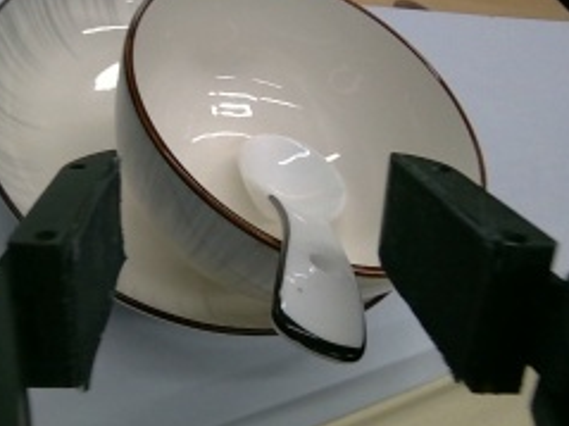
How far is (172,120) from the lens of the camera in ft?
0.582

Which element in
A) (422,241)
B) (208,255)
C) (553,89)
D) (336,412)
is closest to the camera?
(422,241)

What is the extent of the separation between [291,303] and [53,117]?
13.9cm

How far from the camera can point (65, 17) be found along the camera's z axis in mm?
198

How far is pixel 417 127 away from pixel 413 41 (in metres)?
0.189

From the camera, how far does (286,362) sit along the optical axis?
7.32 inches

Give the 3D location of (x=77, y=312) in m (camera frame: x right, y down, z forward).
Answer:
(-0.030, 0.015, 0.072)

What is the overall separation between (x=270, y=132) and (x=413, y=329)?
9.9cm

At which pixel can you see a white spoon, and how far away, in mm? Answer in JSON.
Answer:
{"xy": [305, 243], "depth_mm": 109}

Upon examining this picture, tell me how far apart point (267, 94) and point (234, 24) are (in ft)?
0.097

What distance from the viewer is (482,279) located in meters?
0.078

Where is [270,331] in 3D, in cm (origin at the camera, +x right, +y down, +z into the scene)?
(-0.5, 3.4, 15.2)

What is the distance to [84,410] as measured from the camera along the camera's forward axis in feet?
0.482

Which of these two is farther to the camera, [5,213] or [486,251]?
[5,213]

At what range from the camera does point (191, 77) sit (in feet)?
0.590

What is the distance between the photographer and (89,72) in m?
0.202

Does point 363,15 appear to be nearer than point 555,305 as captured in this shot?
No

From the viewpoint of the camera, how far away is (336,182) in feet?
0.625
